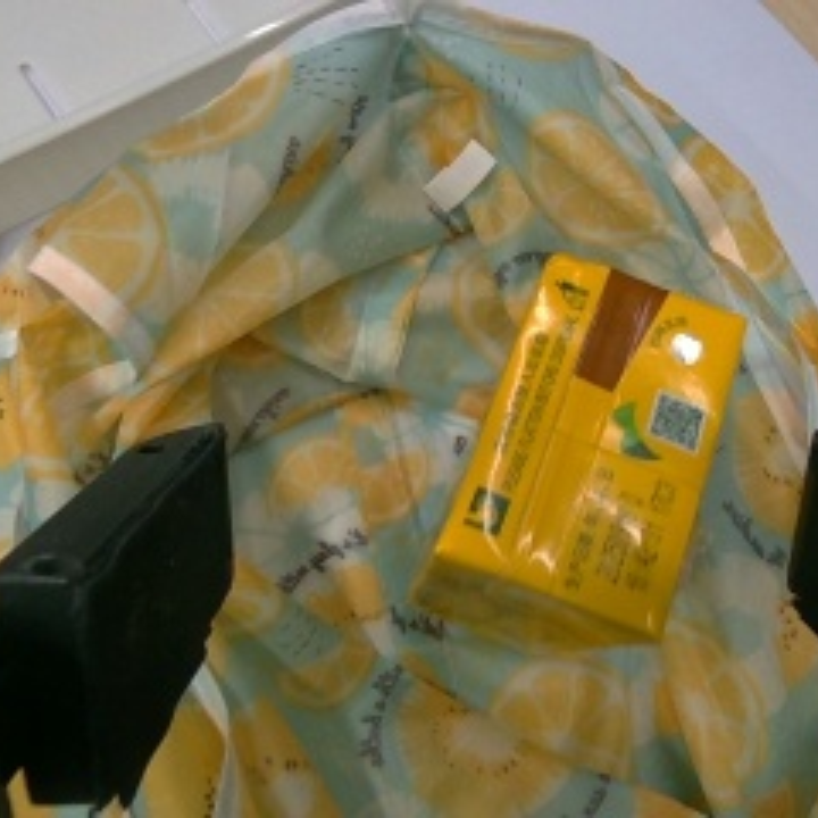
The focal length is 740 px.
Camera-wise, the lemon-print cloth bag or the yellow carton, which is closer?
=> yellow carton
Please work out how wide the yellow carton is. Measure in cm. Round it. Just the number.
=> 4
